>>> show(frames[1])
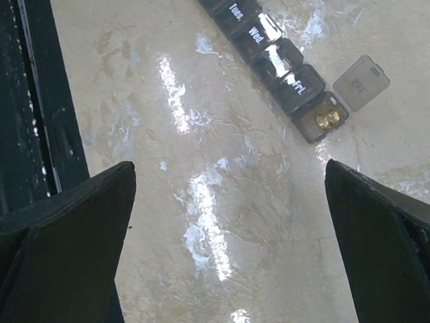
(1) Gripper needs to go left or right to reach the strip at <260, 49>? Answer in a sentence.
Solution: To center on the strip at <260, 49>, the arm must translate right.
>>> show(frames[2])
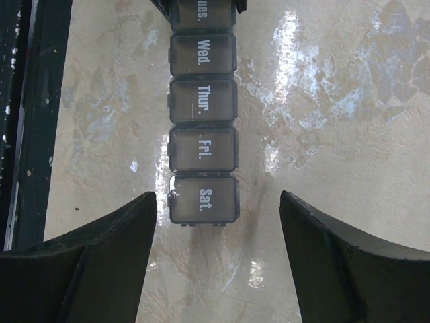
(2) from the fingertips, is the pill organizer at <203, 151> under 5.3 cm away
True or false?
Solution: True
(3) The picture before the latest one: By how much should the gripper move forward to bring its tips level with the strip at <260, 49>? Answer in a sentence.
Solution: In the gripper's forward direction, the gap from the tips to the strip at <260, 49> measures 14.2 cm.
